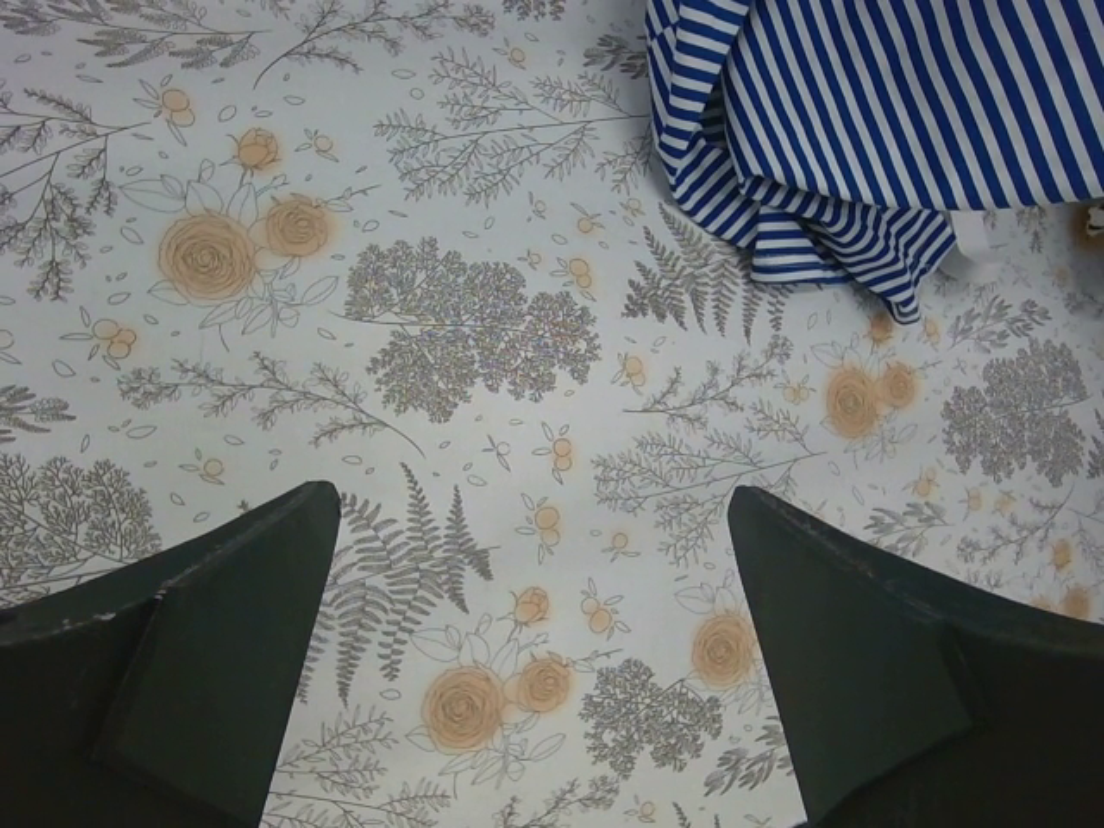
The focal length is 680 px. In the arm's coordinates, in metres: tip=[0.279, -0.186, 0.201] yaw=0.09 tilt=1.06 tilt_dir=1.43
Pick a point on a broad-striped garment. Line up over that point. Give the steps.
Broad-striped garment: at (825, 125)
Spot straight below the gripper: (388, 507)
Gap right in the picture ≈ 0.203 m
Gap up in the picture ≈ 0.198 m
Picture right, in the arm's axes = (cos(yaw), sin(yaw)) = (cos(0.09), sin(0.09)) = (0.996, 0.090)
Picture up, in the arm's axes = (-sin(yaw), cos(yaw)) = (-0.090, 0.996)
Move = gap right × picture right + gap up × picture up = 0.203 × (0.996, 0.090) + 0.198 × (-0.090, 0.996) = (0.184, 0.215) m
Target = tip + move = (0.279, -0.186) + (0.184, 0.215) = (0.463, 0.029) m
Length of the move = √(0.184² + 0.215²) = 0.283 m
Lined up to begin with (within 0.02 m)? 0.283 ≥ 0.02, so no
